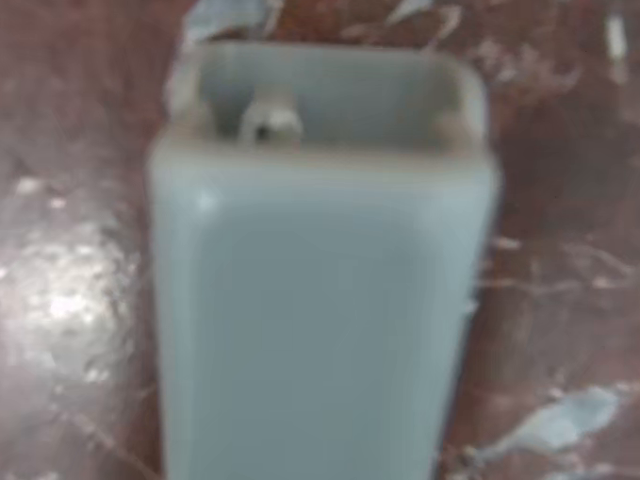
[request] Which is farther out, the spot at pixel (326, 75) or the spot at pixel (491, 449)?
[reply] spot at pixel (491, 449)
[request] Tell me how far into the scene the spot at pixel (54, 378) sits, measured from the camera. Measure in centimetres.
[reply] 8.3
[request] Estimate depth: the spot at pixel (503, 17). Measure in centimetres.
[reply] 6.9
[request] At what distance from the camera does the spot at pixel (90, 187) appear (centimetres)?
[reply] 7.3
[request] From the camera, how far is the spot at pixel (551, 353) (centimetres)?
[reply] 8.3
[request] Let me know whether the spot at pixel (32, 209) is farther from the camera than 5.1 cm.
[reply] Yep
